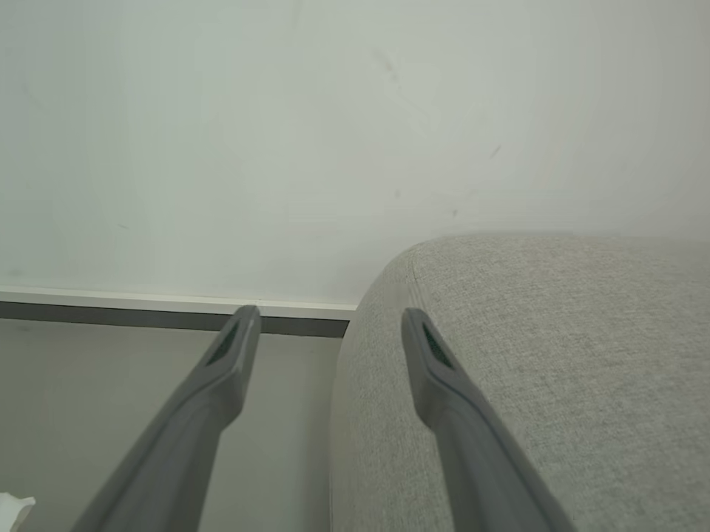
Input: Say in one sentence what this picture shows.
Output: Two grey gripper fingers point toward a rounded, grey fabric-covered object beside a grey surface, with a pale, scuffed wall behind.
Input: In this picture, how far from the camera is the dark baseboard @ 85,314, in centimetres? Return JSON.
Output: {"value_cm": 57.8}
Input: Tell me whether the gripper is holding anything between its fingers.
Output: No, the gripper's fingers are open with nothing held between them.
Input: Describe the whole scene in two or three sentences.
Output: A large, rounded object covered in grey woven fabric fills the lower right, in front of a pale wall with a few scuff marks. To the left is a plain grey surface, with a dark strip and a white ledge or trim where it meets the wall. Two grey gripper fingers reach in from the bottom, and a small piece of something white shows in the lower left corner.
